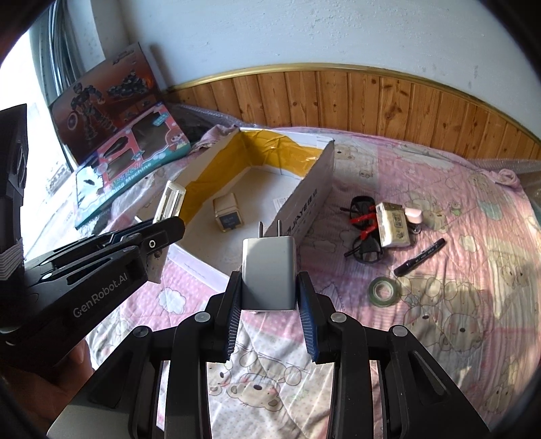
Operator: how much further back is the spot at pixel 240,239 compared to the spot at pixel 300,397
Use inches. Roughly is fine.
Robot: 7
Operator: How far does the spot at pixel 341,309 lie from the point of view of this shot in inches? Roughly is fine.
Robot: 11
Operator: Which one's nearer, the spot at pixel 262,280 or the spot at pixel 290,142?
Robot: spot at pixel 262,280
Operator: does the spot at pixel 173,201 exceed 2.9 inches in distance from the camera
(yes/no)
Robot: Yes.
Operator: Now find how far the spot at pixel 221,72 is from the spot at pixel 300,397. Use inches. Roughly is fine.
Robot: 33
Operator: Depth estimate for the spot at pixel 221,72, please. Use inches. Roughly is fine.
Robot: 22
